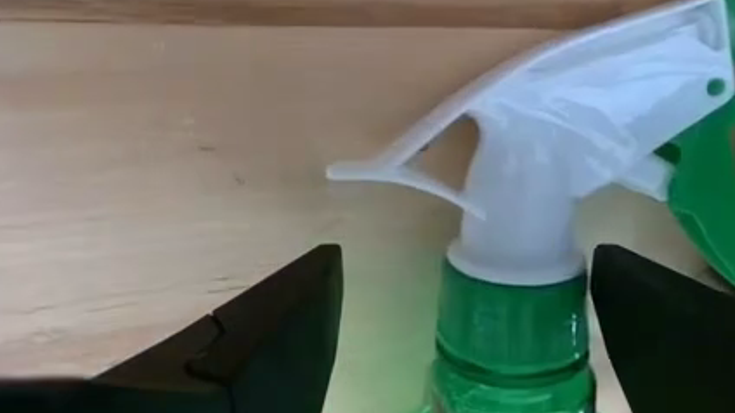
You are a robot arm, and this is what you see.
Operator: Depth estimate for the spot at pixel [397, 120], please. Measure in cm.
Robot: Close to 11.2 cm.
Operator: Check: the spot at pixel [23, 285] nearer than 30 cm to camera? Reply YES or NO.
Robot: YES
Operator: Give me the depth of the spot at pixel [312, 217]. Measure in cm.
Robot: Looks like 12.1 cm.
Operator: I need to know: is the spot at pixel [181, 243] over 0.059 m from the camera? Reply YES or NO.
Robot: YES
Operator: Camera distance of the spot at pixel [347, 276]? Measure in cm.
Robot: Estimated at 13.2 cm.
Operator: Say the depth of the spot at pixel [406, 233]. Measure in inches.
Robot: Estimated at 5.0 in.
